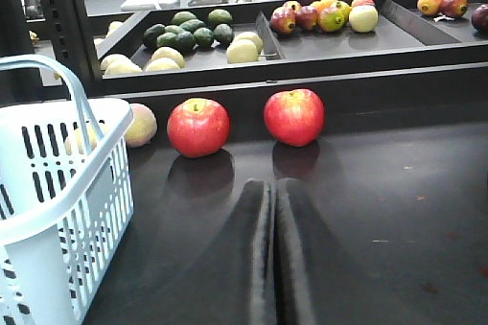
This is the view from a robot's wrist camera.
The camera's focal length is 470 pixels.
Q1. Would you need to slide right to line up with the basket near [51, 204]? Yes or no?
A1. No.

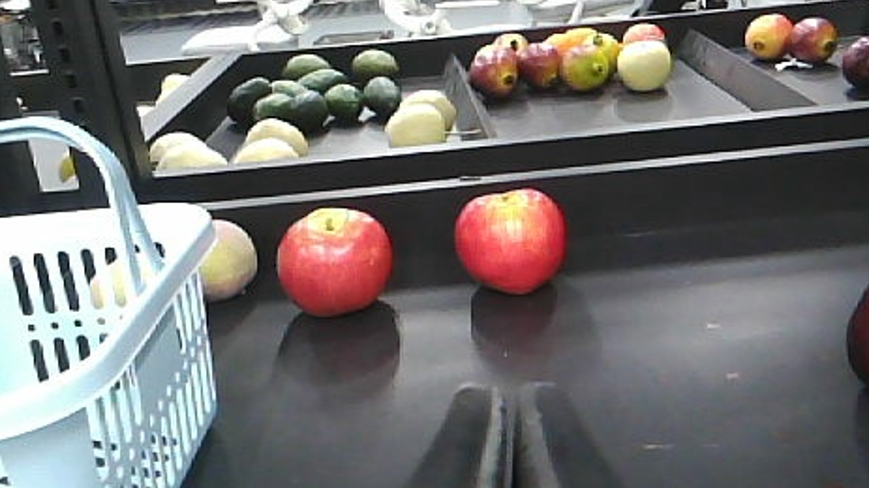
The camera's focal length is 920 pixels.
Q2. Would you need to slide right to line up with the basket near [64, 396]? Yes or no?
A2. No.

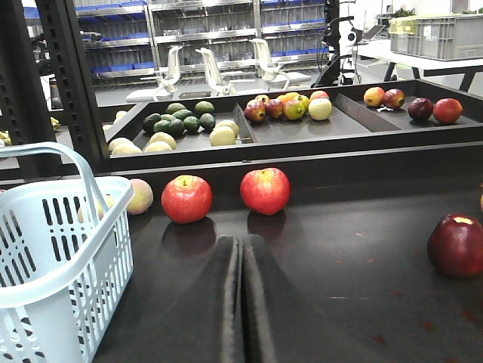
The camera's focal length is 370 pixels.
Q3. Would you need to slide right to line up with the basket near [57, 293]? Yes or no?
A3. No.

